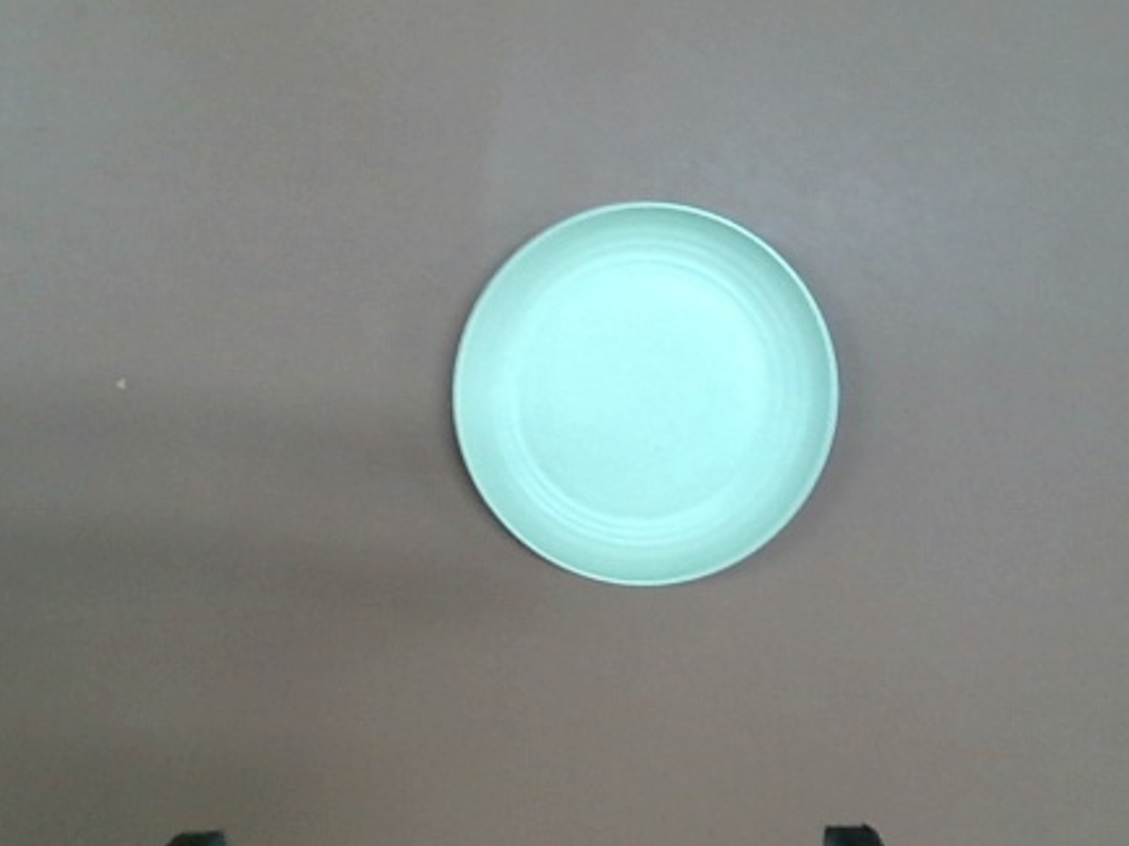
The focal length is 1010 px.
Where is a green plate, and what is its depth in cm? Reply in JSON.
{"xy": [649, 360], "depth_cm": 60.5}
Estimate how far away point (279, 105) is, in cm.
58.3
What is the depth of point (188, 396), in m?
0.612
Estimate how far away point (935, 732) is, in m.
0.649
